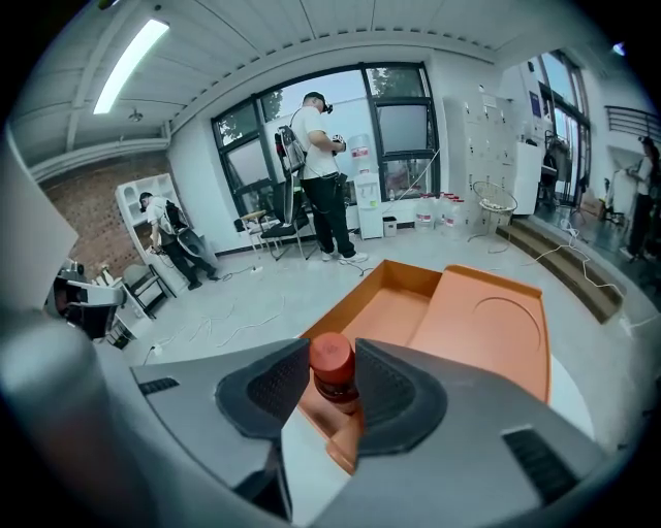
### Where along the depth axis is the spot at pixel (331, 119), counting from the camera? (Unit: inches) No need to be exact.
73 inches, roughly.

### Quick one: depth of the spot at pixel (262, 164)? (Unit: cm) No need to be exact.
Looks like 230 centimetres.

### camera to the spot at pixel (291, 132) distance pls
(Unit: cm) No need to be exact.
About 108 centimetres.

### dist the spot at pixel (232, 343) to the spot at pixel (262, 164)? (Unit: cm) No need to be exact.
They're about 269 centimetres apart.

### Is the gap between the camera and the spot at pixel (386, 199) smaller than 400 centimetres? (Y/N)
Y.

